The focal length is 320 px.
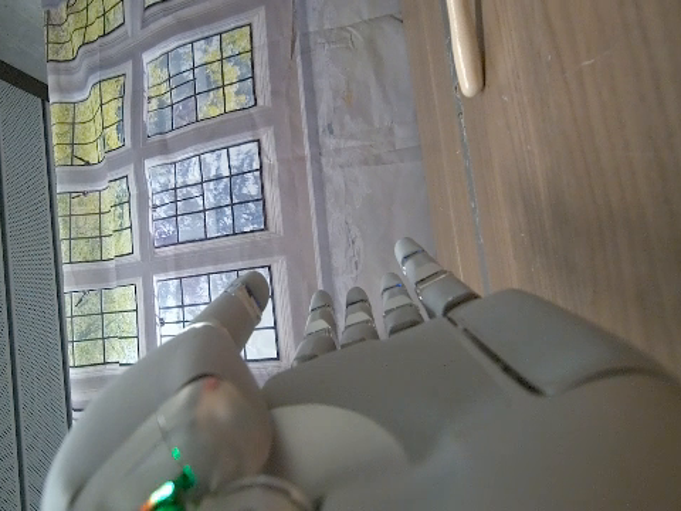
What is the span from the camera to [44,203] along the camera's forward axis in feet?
4.00

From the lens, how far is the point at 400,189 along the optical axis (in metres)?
0.58

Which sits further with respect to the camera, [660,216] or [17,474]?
[17,474]

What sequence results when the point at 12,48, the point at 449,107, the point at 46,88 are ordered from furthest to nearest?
the point at 46,88 > the point at 12,48 > the point at 449,107

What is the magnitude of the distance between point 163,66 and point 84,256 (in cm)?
44.5

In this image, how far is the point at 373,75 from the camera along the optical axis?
596 millimetres

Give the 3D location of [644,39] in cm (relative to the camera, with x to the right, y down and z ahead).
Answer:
(9.6, -6.3, 11.4)

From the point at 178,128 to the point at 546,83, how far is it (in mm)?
670

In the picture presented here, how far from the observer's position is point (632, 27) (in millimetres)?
118

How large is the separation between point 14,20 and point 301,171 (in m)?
1.33

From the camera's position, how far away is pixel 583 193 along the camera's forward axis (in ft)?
0.51

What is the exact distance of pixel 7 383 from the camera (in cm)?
100.5

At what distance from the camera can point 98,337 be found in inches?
26.71

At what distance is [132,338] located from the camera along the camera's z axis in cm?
64.7

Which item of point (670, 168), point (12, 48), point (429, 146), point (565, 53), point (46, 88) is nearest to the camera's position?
point (670, 168)

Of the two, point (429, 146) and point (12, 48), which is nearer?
point (429, 146)

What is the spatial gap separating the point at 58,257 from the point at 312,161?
4.400 ft

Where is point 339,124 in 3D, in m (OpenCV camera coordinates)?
(-0.005, -0.223, 0.593)

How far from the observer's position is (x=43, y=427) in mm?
1079

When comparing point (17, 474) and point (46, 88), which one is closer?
point (17, 474)

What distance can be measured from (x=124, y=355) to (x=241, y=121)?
53.7 centimetres

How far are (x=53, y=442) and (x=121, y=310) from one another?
37.09 inches

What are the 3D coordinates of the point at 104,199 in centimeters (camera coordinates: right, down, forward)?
(-57.2, -12.5, 70.7)
